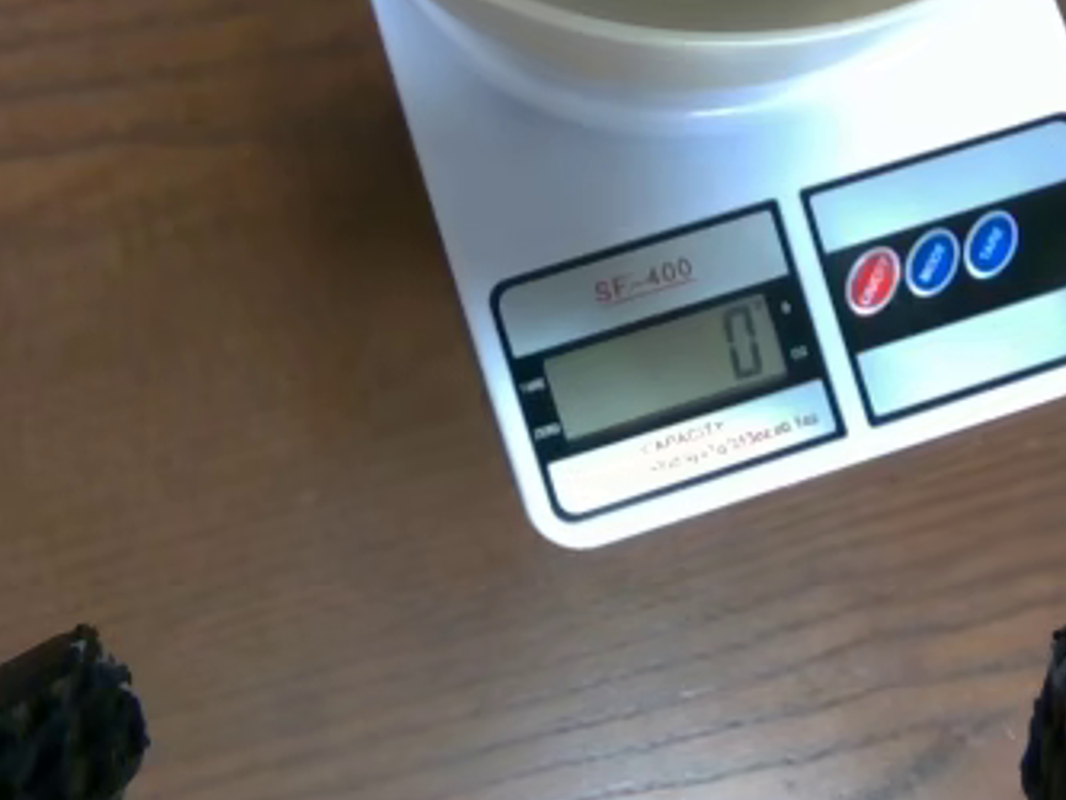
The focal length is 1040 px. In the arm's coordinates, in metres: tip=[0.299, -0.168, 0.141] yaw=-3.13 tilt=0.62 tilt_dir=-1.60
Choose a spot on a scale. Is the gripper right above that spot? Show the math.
Scale: pixel (798, 276)
Going straight down, the gripper lands at: (563, 593)
Error right in the image ~ 0.051 m
Error up in the image ~ 0.071 m
Image right, in the arm's axes = (cos(yaw), sin(yaw)) = (cos(-3.13), sin(-3.13)) = (-1.000, -0.012)
Image up, in the arm's axes = (-sin(yaw), cos(yaw)) = (0.012, -1.000)
Move = error right * image right + error up * image up = 0.051 * (-1.000, -0.012) + 0.071 * (0.012, -1.000) = (-0.050, -0.072) m
Goal = tip + move = (0.299, -0.168) + (-0.050, -0.072) = (0.249, -0.240) m
Distance to move = sqrt((-0.050)**2 + (-0.072)**2) = 0.088 m
Lined up (within 0.02 m)? 0.088 >= 0.02, so no
